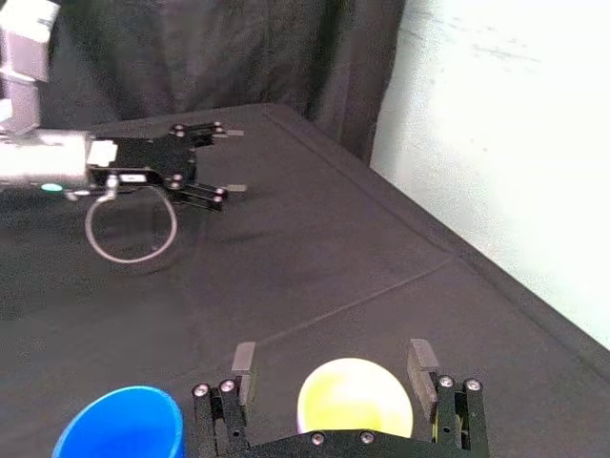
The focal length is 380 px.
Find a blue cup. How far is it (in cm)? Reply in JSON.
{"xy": [119, 426], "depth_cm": 23.5}
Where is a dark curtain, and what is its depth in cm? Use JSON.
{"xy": [192, 49], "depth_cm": 71.2}
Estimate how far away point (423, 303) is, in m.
0.397
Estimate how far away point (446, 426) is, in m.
0.140
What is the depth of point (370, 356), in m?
0.346
